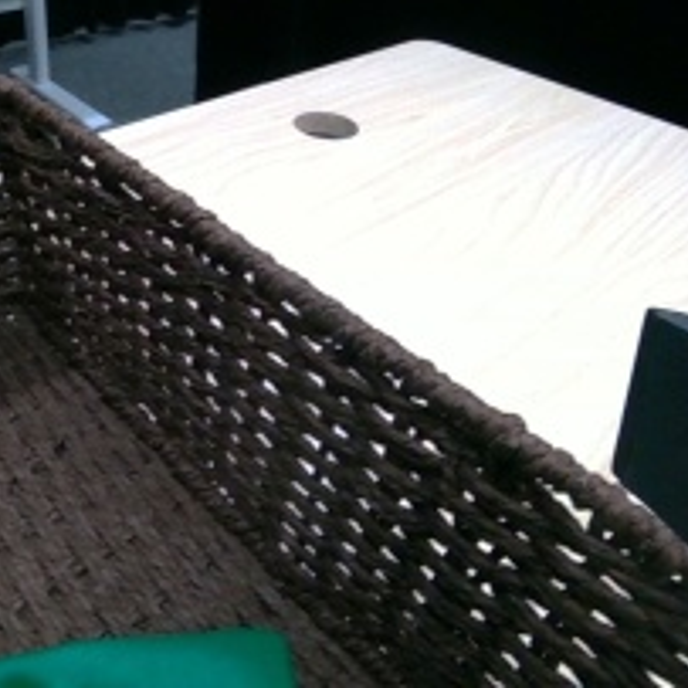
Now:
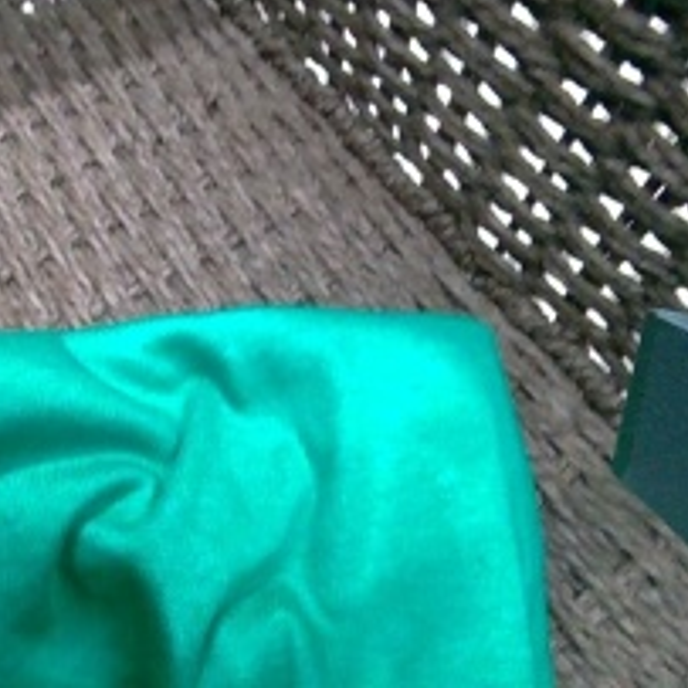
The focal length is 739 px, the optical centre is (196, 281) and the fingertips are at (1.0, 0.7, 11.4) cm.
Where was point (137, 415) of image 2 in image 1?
out of view
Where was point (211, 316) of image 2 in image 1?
[44, 655]
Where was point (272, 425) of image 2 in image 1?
out of view
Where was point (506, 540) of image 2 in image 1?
out of view
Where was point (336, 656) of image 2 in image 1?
out of view
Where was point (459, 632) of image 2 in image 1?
out of view
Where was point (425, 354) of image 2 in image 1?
[221, 671]
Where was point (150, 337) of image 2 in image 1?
out of view
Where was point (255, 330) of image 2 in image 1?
[78, 664]
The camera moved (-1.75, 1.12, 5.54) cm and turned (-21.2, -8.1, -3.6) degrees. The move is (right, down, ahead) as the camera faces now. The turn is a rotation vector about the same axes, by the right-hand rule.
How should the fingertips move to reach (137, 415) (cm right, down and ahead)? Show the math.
In image 1: out of view, so can't triangulate
Estimated depth ≈ 14.3 cm
Right of the camera = (x − centre x) × depth / focal length = (137 − 196) × 14.3 / 739 = -1.1 cm
Down from the camera = (y − centre y) × depth / focal length = (415 − 281) × 14.3 / 739 = 2.6 cm
Offset = (right, down, depth) − fingertips = (-1.1, 2.6, 14.3) − (1.0, 0.7, 11.4) = (-2.1, 1.9, 2.9) cm
Between the fingers? no
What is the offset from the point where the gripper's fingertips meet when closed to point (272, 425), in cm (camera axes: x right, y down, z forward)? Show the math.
In image 1: out of view, so can't triangulate
Estimated depth ≈ 14.7 cm
Right of the camera = (x − centre x) × depth / focal length = (272 − 196) × 14.7 / 739 = 1.5 cm
Down from the camera = (y − centre y) × depth / focal length = (425 − 281) × 14.7 / 739 = 2.9 cm
Offset = (right, down, depth) − fingertips = (1.5, 2.9, 14.7) − (1.0, 0.7, 11.4) = (0.5, 2.2, 3.3) cm
Between the fingers? no
